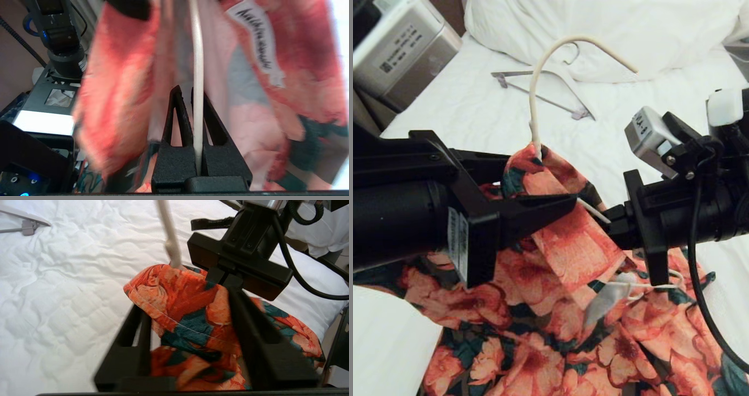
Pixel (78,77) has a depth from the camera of 50.2 cm.
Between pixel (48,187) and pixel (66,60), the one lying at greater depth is pixel (66,60).
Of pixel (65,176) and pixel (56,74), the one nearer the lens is pixel (65,176).
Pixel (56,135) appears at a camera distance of 42.0 cm.
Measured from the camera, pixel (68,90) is 49.7 cm away.
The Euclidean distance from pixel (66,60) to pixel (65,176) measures 28.6 cm.
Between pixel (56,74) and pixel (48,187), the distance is 31.5 cm.
